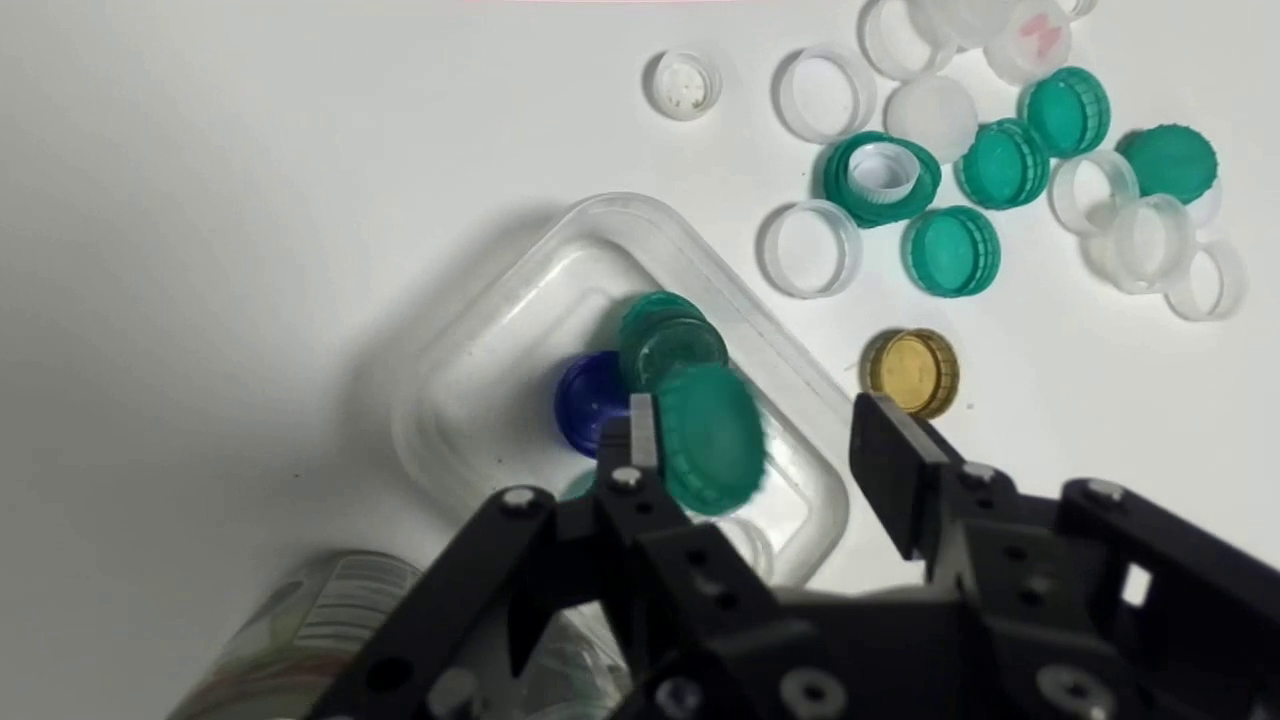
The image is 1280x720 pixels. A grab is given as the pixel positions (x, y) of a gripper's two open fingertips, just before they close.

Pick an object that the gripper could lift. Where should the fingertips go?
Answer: [[789, 195], [948, 175]]

